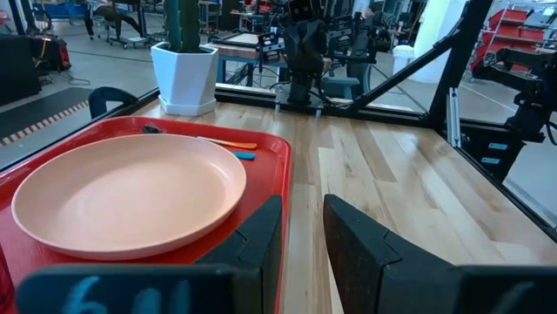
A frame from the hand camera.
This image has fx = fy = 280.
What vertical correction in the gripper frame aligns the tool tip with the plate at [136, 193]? Down by 111 mm
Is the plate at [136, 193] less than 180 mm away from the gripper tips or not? No
